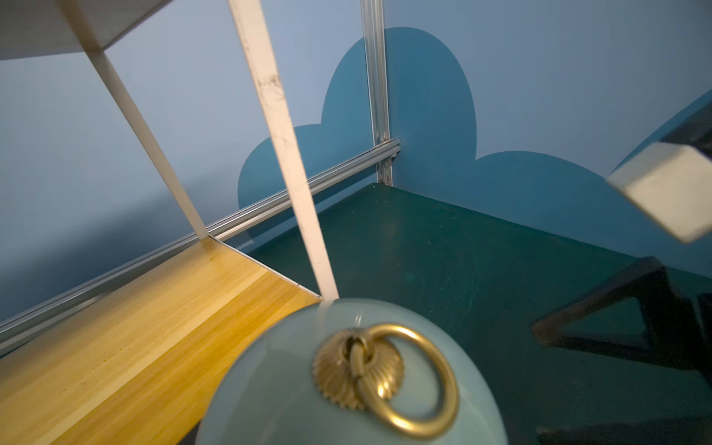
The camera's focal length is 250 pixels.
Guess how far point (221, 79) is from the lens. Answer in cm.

42.6 centimeters

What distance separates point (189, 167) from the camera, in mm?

438 millimeters

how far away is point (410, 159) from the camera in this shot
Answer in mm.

668 millimeters

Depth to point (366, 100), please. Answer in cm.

62.8 centimeters

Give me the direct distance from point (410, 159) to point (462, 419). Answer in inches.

25.9 inches

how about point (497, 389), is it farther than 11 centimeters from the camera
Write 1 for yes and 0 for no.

1

